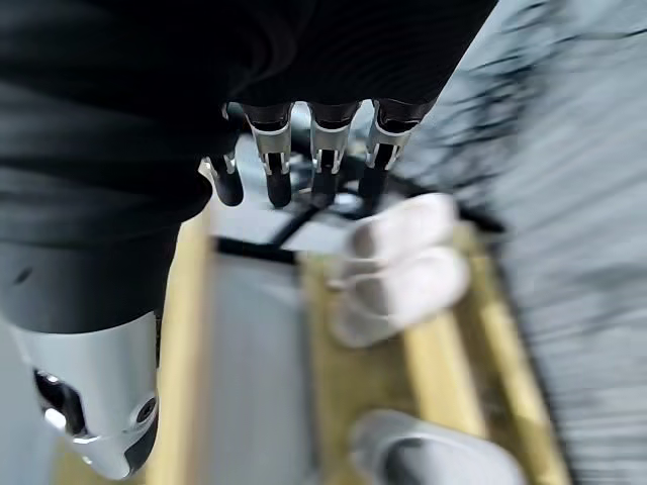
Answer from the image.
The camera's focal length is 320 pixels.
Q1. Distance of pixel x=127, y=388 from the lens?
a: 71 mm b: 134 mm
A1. a

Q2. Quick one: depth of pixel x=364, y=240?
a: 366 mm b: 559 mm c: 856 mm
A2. b

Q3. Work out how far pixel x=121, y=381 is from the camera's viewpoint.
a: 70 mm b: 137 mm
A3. a

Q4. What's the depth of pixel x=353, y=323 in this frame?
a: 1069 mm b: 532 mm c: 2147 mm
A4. b

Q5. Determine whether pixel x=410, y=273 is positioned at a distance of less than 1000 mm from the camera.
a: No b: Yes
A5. b

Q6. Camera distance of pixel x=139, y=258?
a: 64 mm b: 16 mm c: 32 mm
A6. a

